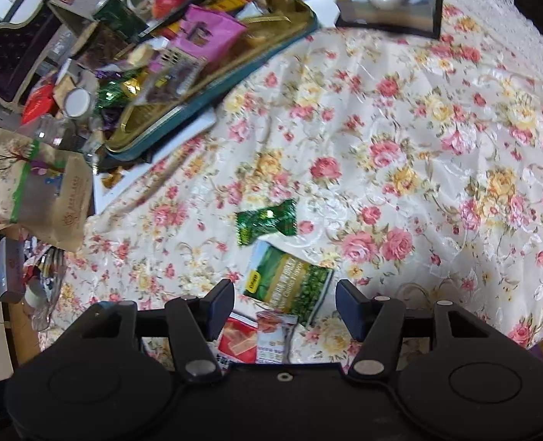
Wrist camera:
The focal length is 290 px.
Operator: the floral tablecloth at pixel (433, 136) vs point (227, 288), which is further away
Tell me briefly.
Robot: The floral tablecloth at pixel (433, 136) is farther.
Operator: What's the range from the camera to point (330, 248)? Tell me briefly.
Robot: 23.8 cm or so.
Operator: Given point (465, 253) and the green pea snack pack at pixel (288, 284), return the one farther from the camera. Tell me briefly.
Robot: Farther: the green pea snack pack at pixel (288, 284)
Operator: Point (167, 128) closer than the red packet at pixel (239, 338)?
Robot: No.
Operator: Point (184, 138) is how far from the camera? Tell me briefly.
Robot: Close to 31.3 cm.
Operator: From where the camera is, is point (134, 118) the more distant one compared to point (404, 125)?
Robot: Yes.
